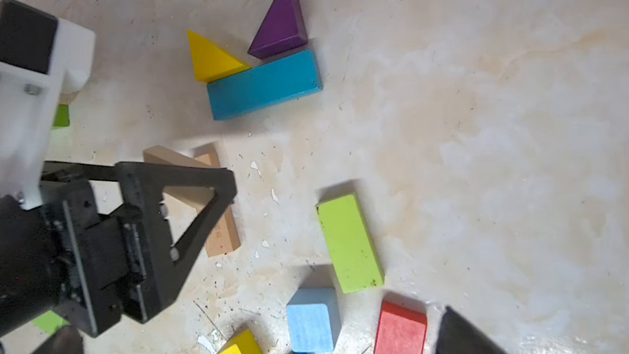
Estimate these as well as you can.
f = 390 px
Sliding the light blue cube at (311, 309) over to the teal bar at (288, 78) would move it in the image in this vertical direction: up.
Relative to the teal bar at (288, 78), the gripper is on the left.
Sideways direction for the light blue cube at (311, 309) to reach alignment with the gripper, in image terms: left.
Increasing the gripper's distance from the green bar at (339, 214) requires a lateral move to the left.
